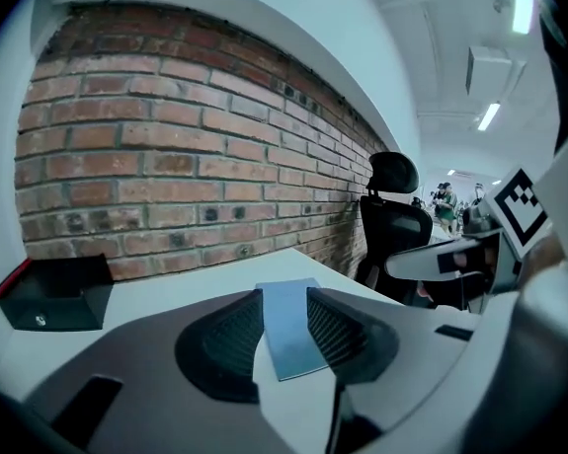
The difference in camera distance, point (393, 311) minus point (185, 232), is -10.6 in.
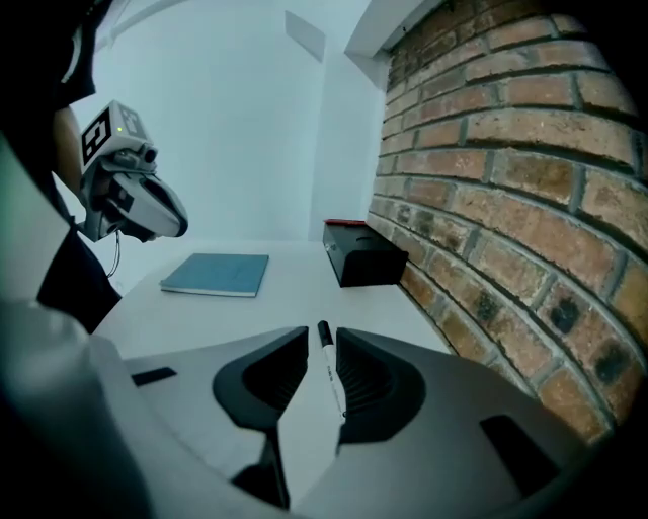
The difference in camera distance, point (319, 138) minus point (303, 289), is 4.2 in.
